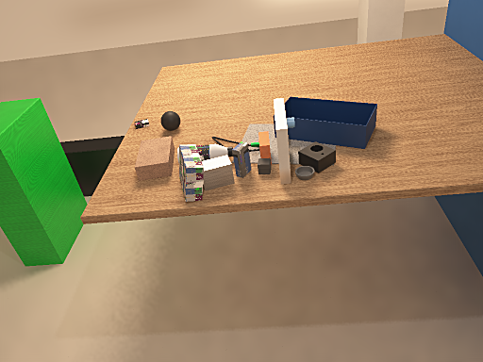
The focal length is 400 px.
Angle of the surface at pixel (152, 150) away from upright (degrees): 90°
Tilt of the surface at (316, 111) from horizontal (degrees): 90°
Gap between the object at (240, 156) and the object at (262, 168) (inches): 1 inch
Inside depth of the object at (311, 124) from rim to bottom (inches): 3 inches
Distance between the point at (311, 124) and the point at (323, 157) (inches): 6 inches
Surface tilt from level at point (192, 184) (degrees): 90°
